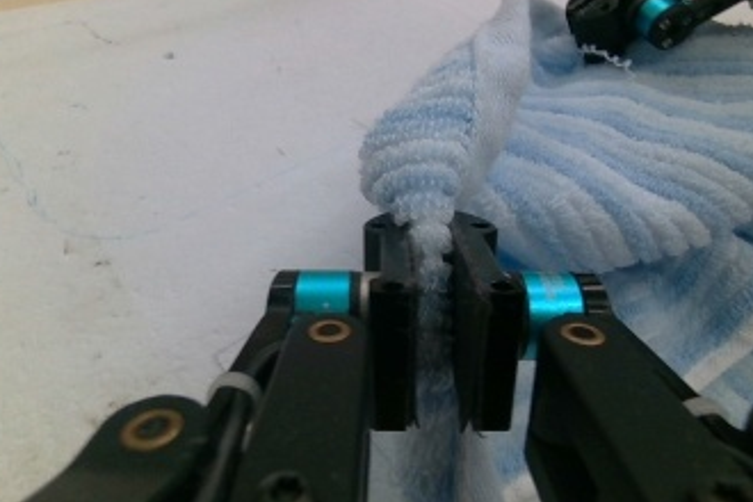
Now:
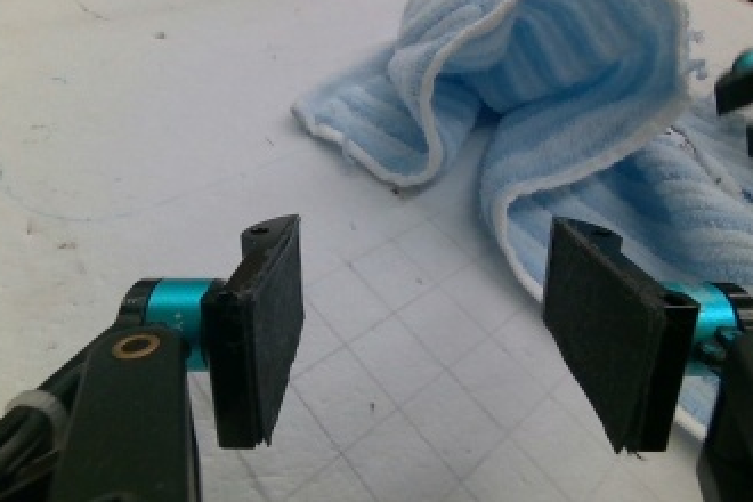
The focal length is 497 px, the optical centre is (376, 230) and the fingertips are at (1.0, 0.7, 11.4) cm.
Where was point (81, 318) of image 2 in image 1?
[121, 328]
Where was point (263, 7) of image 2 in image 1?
[265, 21]
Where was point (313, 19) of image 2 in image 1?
[314, 28]
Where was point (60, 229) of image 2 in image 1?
[94, 247]
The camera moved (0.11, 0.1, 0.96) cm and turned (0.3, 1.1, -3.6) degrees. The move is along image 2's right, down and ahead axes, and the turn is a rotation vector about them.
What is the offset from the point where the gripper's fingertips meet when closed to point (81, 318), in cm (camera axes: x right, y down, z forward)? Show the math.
Same point in image 1: (121, 328)
Lens distortion: small
Without the rotation = (121, 328) rotated by (-0.3, -1.1, 3.6) degrees = (103, 315)
Disparity in x = 103 − 81 = 22 px
Pixels from centre = 103 − 376 = -273 px
Depth = (focal length × move right − pixels from centre × move ahead) / disparity = (497 × 0.11 − (-273) × 0.96) / 22 = (54.67 − (-262.08)) / 22 = 316.75 / 22 = 14.4 cm
Right of the camera ≈ -8.7 cm
Down from the camera ≈ 2.6 cm
From the fingertips = (right, down, depth) − fingertips = (-8.7, 2.6, 14.4) − (1.0, 0.7, 11.4) = (-9.7, 1.9, 3.0) cm
Would the fingertips close on that exact spot? no
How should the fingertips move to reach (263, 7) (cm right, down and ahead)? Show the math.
Same point in image 1: (265, 21)
Lens distortion: small
Without the rotation = (265, 21) rotated by (-0.3, -1.1, 3.6) degrees = (269, 16)
Disparity in y = 16 − 7 = 9 px, too small to triangulate
Estimated depth ≈ 29.4 cm
Right of the camera = (x − centre x) × depth / focal length = (263 − 376) × 29.4 / 497 = -6.7 cm
Down from the camera = (y − centre y) × depth / focal length = (7 − 230) × 29.4 / 497 = -13.2 cm
From the fingertips = (right, down, depth) − fingertips = (-6.7, -13.2, 29.4) − (1.0, 0.7, 11.4) = (-7.7, -13.9, 18.0) cm
Would the fingertips close on that exact spot? no
